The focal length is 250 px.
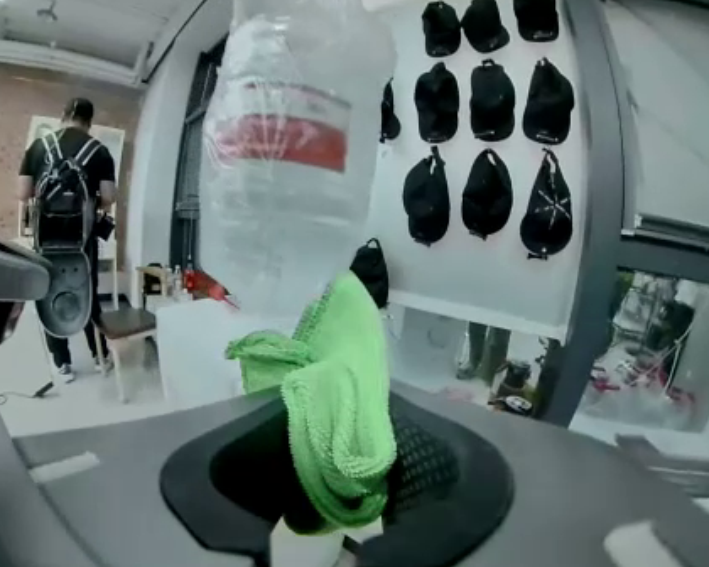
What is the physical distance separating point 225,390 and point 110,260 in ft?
9.183

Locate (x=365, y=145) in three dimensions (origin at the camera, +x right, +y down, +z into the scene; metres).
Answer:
(0.016, -0.185, 0.315)

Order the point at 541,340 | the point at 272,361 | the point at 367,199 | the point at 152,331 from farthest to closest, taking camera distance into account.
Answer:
the point at 152,331 → the point at 541,340 → the point at 367,199 → the point at 272,361

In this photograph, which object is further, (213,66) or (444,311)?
(213,66)

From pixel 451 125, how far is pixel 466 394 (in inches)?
34.91

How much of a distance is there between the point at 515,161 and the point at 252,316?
0.761 metres

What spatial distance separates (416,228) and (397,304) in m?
0.303

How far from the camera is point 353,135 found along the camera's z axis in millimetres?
296

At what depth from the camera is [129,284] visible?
6.738 feet

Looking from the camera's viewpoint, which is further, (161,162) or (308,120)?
(161,162)

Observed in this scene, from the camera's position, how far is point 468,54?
614 millimetres

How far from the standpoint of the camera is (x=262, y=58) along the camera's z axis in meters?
0.228

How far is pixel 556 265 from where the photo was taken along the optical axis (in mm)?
583

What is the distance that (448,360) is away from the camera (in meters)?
0.856

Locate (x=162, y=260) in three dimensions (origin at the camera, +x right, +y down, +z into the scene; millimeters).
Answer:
(-1680, -175, 1896)

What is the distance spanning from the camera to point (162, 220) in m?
1.835

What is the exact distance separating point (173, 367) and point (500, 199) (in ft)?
2.645

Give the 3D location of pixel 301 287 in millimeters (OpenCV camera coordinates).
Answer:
(-66, 6, 315)

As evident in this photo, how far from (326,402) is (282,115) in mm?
291

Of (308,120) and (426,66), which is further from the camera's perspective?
(426,66)

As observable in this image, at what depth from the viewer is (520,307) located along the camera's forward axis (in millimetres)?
652

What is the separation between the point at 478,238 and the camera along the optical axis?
27.51 inches

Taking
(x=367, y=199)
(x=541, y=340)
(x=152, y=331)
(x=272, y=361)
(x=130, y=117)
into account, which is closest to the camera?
(x=272, y=361)
